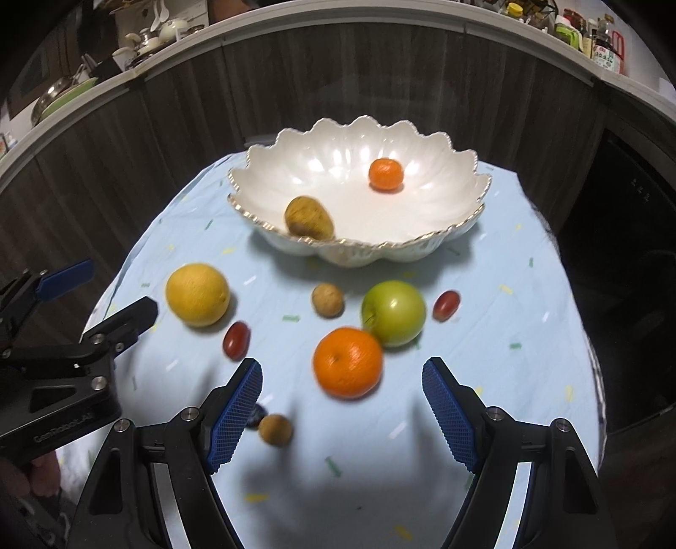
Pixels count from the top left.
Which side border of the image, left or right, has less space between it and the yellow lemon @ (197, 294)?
Left
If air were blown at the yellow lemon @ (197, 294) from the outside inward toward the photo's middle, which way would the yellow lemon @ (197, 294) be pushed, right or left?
Right
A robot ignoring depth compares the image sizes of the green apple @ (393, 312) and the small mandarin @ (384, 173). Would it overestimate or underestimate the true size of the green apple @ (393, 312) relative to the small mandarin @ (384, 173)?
Overestimate
